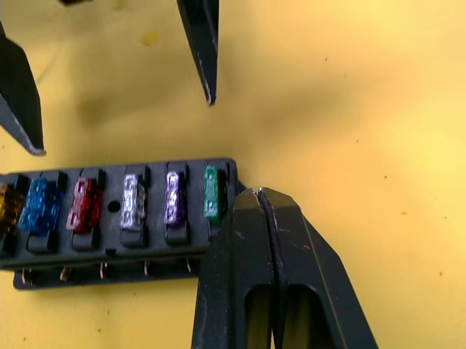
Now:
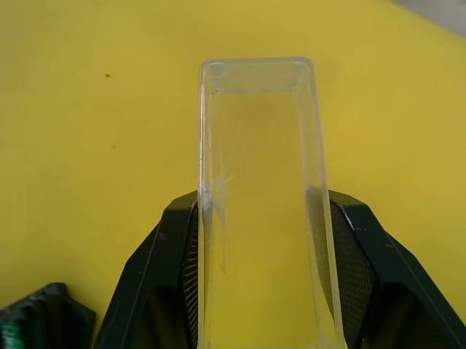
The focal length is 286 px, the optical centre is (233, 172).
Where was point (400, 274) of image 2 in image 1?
on the gripper
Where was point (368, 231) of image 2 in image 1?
on the gripper
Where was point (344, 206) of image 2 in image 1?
on the gripper
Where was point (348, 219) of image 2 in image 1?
on the gripper
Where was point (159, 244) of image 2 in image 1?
on the gripper
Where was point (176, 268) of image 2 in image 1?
on the gripper
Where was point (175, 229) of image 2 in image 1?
on the gripper
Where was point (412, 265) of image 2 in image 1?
on the gripper
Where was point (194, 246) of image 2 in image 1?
on the gripper
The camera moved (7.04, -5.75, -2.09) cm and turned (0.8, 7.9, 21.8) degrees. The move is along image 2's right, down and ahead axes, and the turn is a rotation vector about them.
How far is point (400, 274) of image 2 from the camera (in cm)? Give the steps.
In image 1: it moves with the camera, so can't triangulate
Estimated depth ≈ 6.0 cm
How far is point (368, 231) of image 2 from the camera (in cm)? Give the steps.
In image 1: it moves with the camera, so can't triangulate
Estimated depth ≈ 6.9 cm
